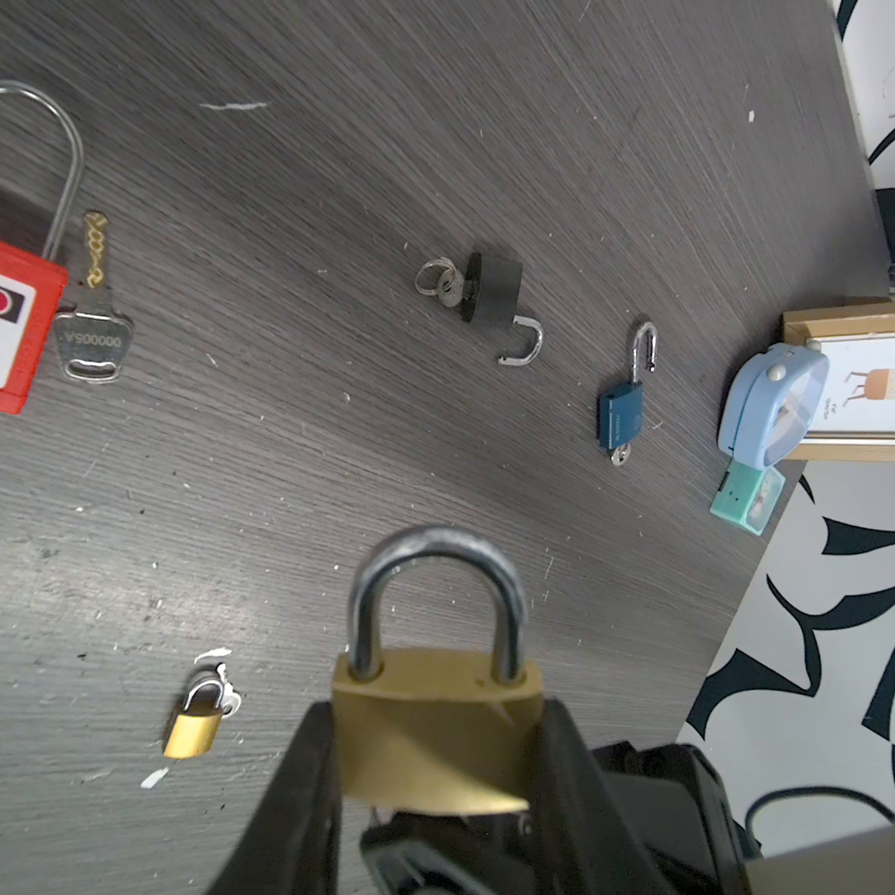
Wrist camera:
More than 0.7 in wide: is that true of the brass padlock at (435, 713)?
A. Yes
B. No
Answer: A
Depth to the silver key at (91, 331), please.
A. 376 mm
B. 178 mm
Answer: B
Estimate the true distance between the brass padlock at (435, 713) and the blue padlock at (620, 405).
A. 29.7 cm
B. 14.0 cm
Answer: A
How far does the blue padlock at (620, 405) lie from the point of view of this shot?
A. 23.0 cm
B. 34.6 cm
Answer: B
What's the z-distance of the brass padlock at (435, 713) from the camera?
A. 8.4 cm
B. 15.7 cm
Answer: A
